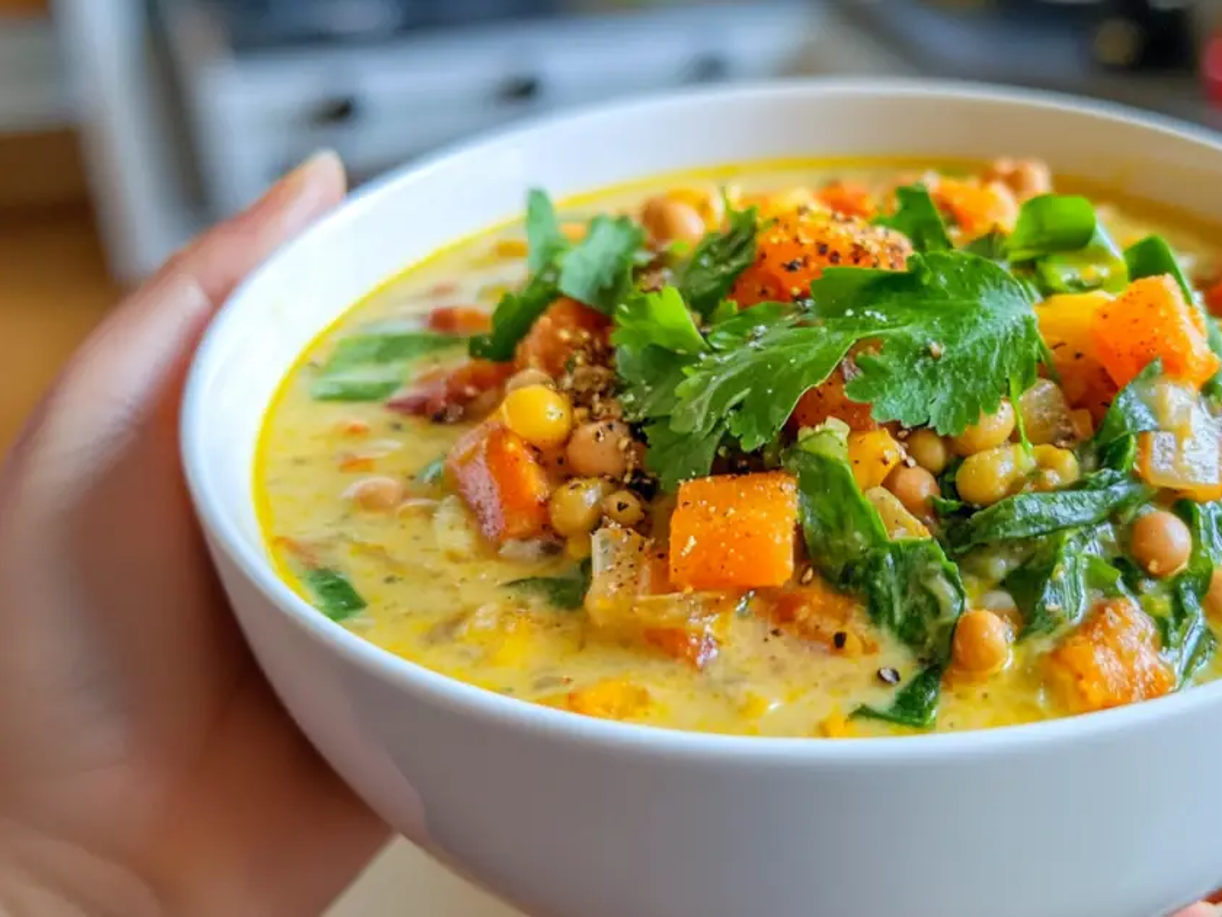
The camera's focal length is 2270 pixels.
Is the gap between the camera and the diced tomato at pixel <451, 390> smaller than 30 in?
yes

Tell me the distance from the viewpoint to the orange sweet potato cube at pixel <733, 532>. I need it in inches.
11.1

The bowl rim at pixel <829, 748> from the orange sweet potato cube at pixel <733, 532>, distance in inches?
1.9

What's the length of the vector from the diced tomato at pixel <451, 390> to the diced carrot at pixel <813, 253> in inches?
2.3

